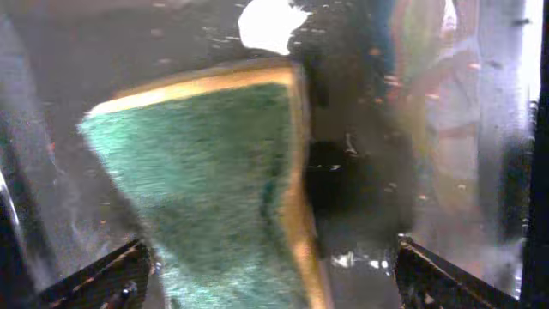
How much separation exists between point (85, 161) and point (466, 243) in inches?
5.44

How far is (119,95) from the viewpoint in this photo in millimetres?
88

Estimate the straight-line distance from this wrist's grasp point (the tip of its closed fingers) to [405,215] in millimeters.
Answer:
50

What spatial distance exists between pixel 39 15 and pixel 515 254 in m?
0.176

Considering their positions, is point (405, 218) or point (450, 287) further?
point (405, 218)

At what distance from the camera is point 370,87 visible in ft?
0.289

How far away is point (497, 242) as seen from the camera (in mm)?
100

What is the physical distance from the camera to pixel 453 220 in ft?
0.324

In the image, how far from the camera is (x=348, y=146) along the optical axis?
93 millimetres

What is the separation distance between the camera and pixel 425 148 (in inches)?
3.65

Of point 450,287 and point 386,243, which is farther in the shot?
point 386,243

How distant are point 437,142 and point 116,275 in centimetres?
10.5

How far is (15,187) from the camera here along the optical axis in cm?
9.5

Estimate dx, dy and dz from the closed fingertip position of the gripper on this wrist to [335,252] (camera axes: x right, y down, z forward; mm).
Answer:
(24, 2, 7)

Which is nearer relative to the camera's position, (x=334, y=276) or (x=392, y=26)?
(x=392, y=26)

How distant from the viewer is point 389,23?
8.3cm

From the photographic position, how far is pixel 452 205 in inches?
3.83

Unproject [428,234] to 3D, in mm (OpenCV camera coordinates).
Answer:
(57, 30, 100)

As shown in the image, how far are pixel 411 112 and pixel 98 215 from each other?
0.114 m

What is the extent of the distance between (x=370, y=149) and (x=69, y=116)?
100mm

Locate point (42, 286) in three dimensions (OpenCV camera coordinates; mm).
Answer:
(-85, 49, 102)

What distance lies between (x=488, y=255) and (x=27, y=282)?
0.168m

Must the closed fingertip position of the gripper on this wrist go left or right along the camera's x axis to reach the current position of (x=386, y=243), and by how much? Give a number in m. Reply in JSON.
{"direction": "right", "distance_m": 0.042}

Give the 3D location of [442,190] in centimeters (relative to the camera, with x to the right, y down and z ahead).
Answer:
(5.9, 1.3, 9.6)
